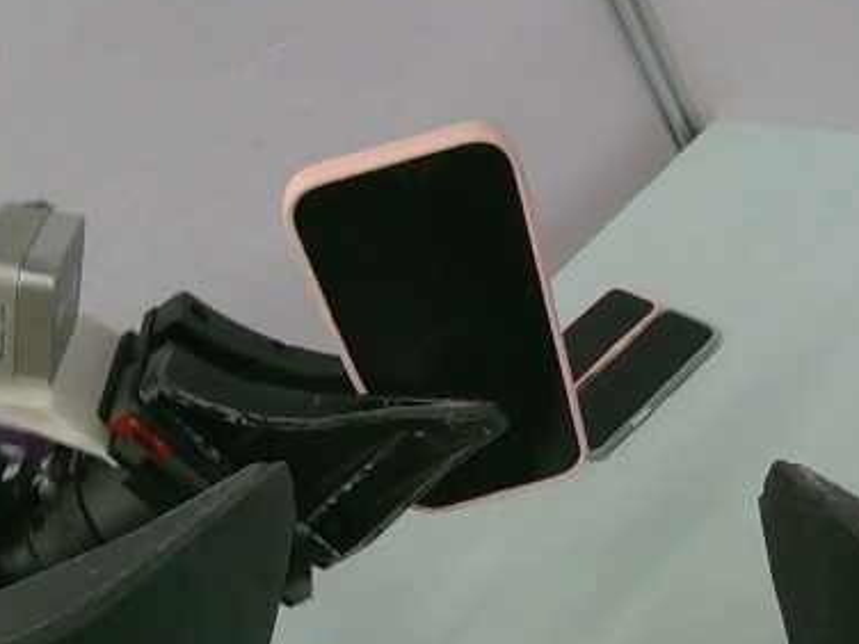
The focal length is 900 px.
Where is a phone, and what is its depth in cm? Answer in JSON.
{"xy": [439, 316], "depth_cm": 29.9}
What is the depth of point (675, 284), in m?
0.813
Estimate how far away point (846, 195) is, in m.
0.778
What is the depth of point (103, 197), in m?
0.712
